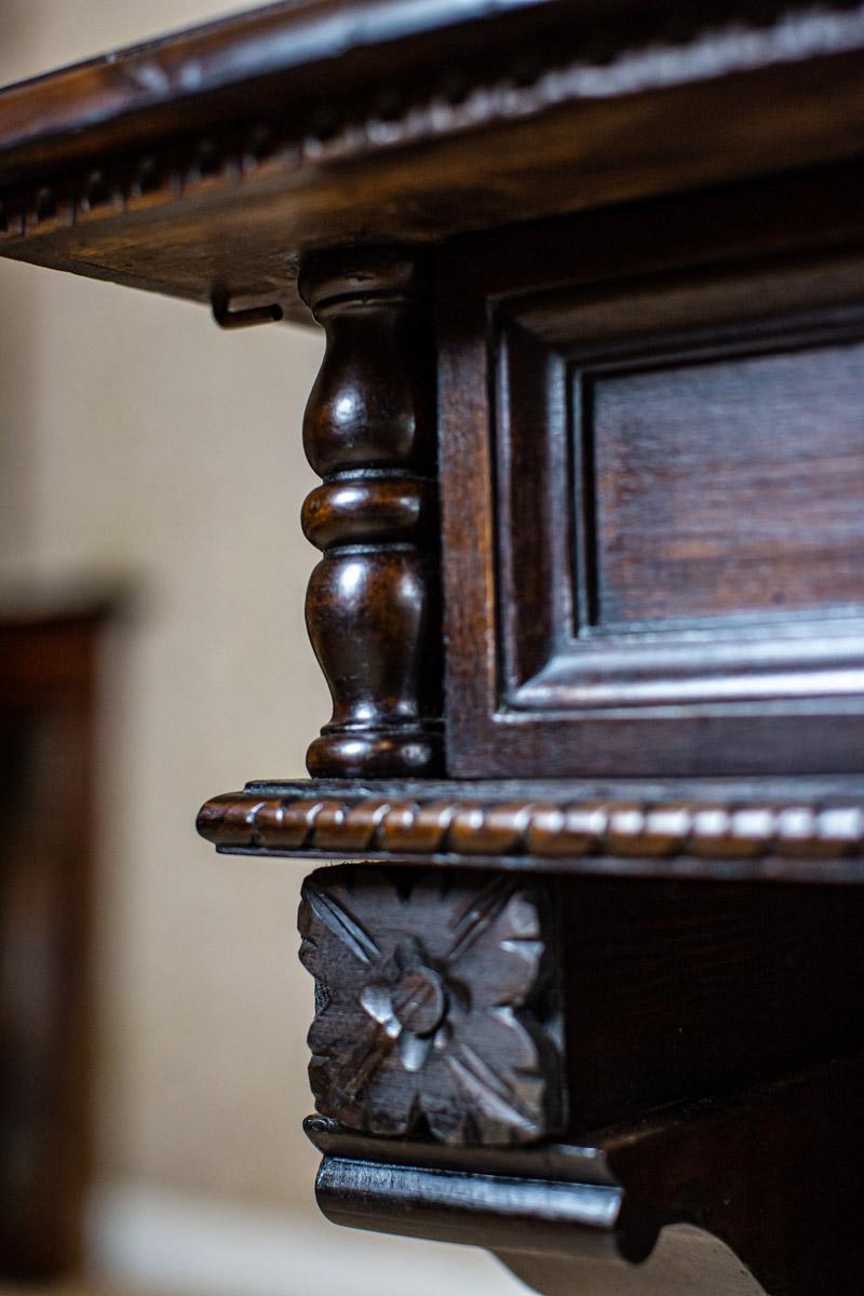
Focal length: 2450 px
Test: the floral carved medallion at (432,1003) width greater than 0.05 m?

yes

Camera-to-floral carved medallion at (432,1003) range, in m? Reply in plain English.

The depth is 0.715 m.

